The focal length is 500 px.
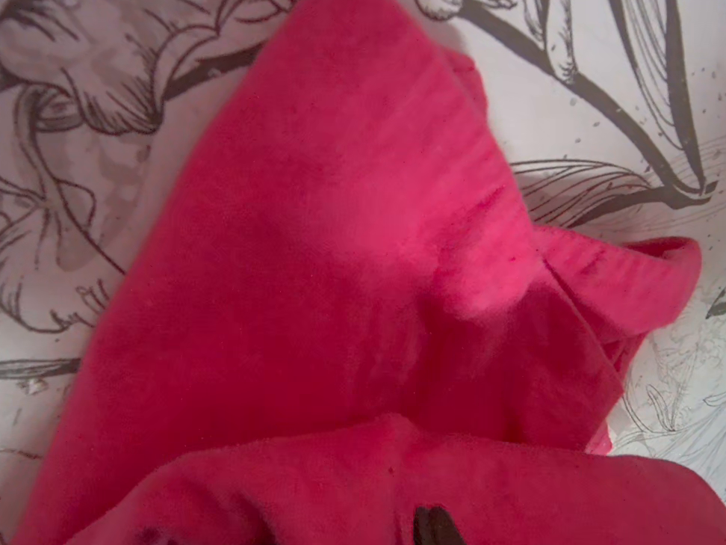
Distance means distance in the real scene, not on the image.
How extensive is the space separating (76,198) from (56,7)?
0.03m

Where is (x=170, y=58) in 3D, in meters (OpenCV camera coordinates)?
(-0.036, -0.038, 0.093)

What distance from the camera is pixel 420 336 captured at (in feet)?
0.48

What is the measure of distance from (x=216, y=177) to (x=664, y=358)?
0.25m

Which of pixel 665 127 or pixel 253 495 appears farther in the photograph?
pixel 665 127

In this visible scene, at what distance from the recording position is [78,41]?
84 mm

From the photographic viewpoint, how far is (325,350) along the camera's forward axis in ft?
0.43

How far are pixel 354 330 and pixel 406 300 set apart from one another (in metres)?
0.02

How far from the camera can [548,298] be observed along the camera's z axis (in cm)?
15.9

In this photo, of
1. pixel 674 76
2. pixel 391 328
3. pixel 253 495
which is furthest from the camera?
pixel 674 76

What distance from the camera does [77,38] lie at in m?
0.08

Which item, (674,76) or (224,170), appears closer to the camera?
(224,170)

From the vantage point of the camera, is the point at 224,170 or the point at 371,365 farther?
the point at 371,365

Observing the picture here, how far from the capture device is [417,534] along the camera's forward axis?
8.8 centimetres

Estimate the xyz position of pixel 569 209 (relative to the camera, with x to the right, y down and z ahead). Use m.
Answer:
(0.070, -0.020, 0.172)

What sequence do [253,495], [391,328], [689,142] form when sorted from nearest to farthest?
[253,495] < [391,328] < [689,142]

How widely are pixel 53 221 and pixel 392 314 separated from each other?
0.267 feet

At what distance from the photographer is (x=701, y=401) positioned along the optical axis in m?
0.31

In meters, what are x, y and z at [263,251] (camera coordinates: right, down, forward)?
(-0.022, -0.004, 0.109)

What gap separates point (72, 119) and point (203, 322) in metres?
0.04

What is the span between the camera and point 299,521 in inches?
3.06

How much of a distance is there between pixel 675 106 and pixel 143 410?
0.20 metres

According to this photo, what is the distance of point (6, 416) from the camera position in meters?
0.10
